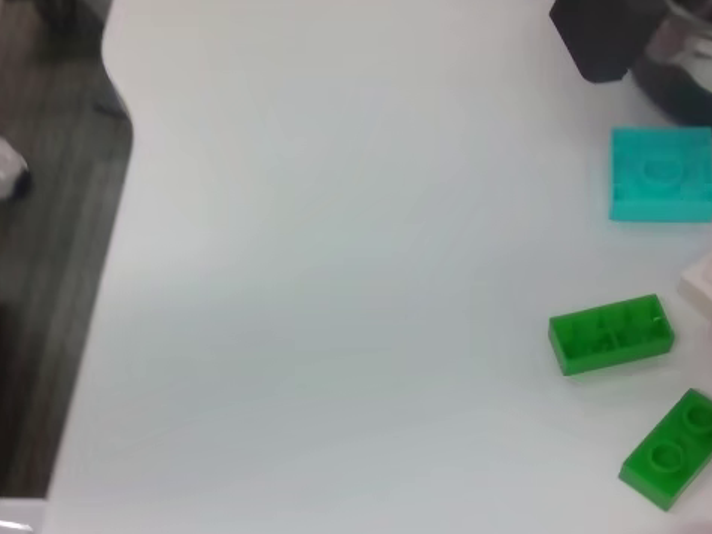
To grasp the green block, the gripper must open about 18 millimeters.
The span of the green block along its longest direction is 33 millimeters.
Straight-line distance, the teal block located at (x=666, y=172) to the green block located at (x=611, y=336): 63 millimeters.
